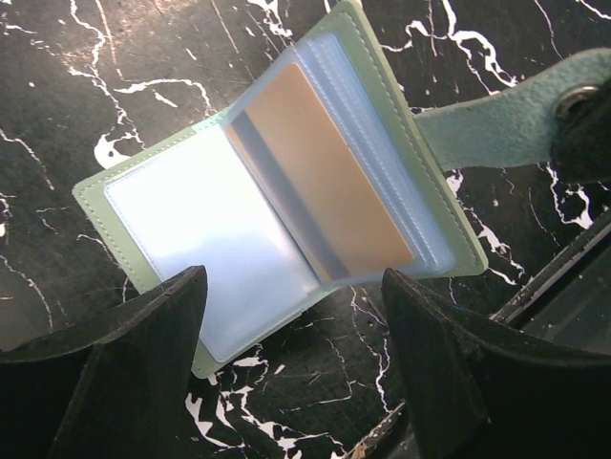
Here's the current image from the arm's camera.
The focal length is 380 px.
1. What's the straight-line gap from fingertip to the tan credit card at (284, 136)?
Roughly 5.6 centimetres
